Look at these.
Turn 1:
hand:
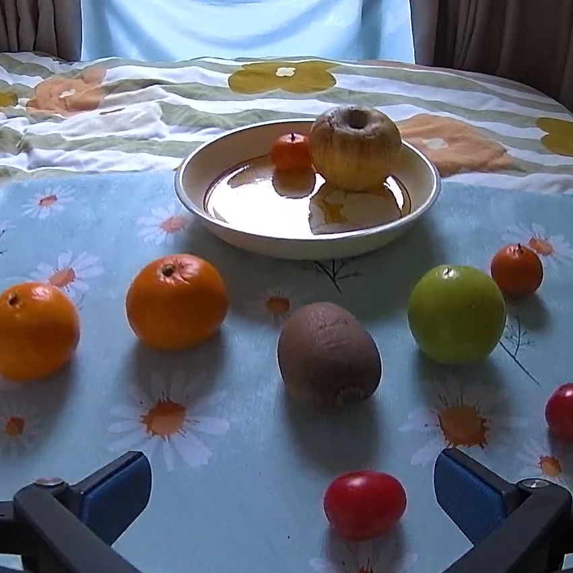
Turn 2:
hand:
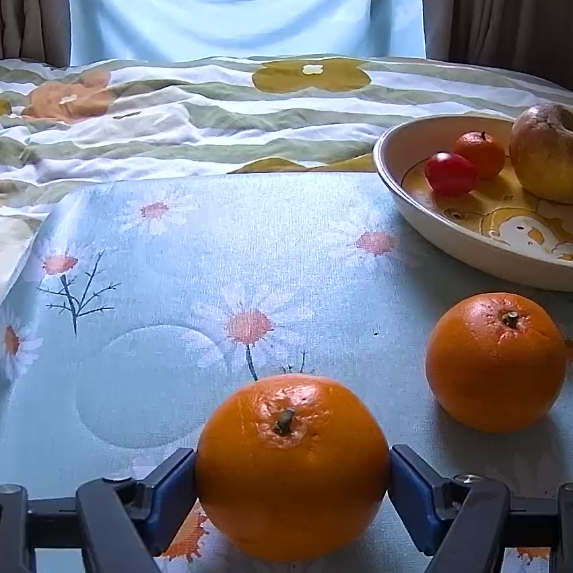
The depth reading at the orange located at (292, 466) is 125 millimetres.
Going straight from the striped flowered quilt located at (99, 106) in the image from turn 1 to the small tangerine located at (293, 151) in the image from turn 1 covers 926 millimetres.
